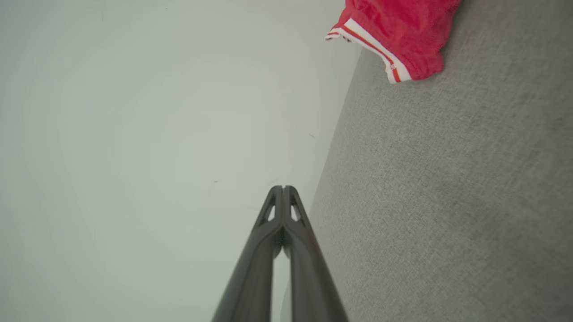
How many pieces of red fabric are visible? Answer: Just one.
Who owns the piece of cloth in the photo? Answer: The photo doesn't show who owns the cloth, so I can't tell.
Where along the depth axis is the garment near (398, 31), counting from the camera (cm)? A rough figure will do. Answer: Maybe 13 cm.
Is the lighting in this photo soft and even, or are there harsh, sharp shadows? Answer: The lighting is soft and fairly even, without harsh shadows.
